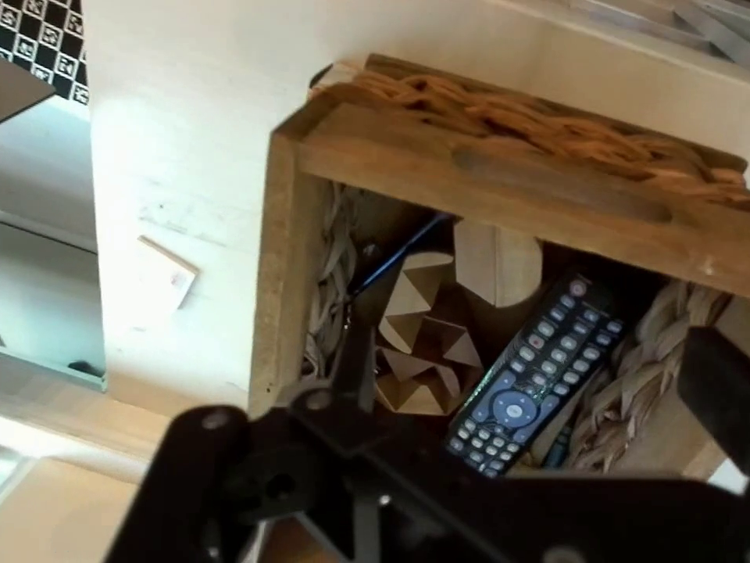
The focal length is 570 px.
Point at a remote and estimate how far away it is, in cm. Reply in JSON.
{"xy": [558, 350], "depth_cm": 30.8}
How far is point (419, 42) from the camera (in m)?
0.332
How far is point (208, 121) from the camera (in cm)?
38.1
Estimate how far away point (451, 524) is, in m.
0.077
